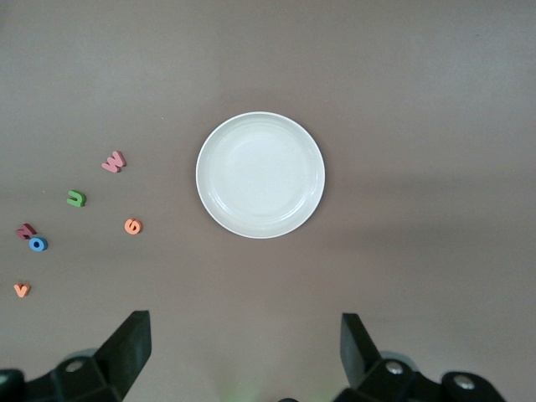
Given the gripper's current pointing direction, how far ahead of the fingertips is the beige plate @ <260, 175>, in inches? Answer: 14.3 inches
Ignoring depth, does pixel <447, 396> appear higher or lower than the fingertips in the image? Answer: lower
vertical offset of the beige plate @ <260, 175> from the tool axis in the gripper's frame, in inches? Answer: up 2.4 inches
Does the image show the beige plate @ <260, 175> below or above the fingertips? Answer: above
